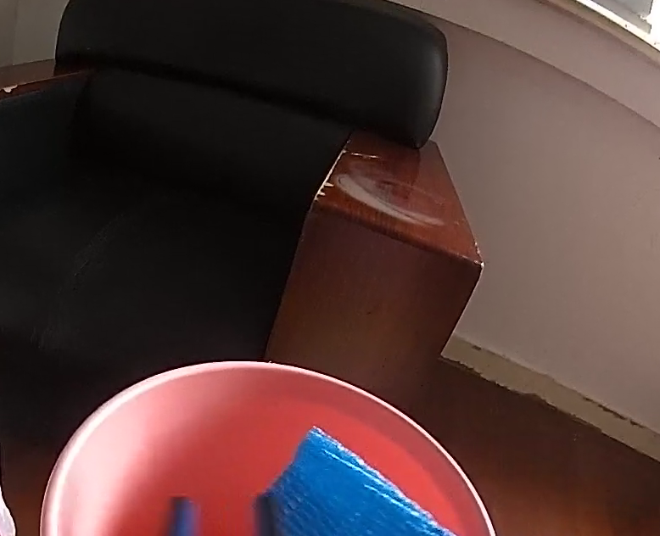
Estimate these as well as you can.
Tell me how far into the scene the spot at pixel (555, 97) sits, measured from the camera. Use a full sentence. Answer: Measured from the camera, the spot at pixel (555, 97) is 107 cm away.
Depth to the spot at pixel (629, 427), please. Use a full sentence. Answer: Looking through the camera, the spot at pixel (629, 427) is about 135 cm away.
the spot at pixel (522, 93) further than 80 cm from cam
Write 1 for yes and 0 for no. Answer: 1
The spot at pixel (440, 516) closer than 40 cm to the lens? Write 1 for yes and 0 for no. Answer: 1
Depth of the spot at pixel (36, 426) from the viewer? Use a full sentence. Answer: From the lens, the spot at pixel (36, 426) is about 67 cm away.
